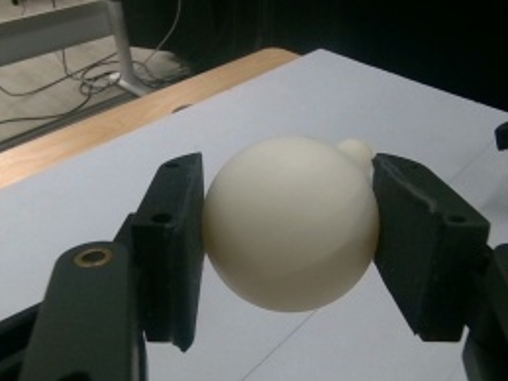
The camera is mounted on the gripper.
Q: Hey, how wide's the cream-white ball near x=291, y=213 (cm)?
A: 4.3 centimeters
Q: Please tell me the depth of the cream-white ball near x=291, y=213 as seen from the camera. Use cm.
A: 9.9 centimeters
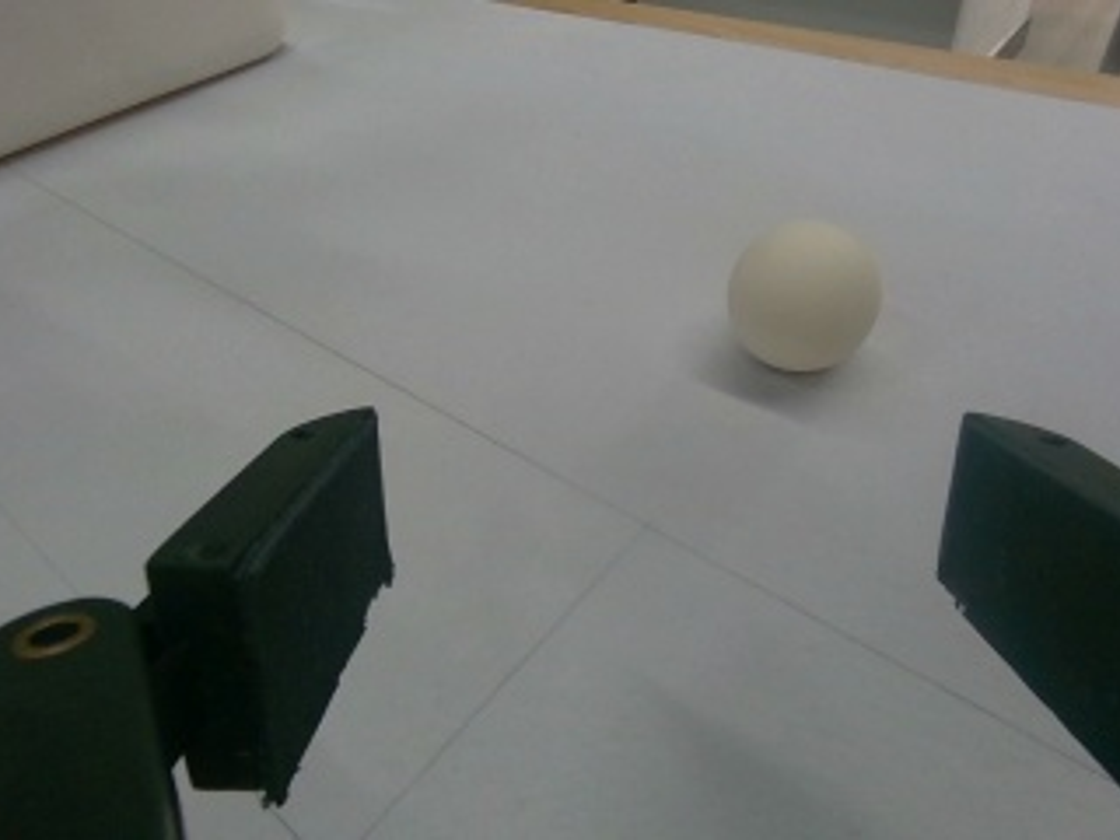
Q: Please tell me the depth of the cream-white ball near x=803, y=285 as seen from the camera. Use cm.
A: 18.7 centimeters
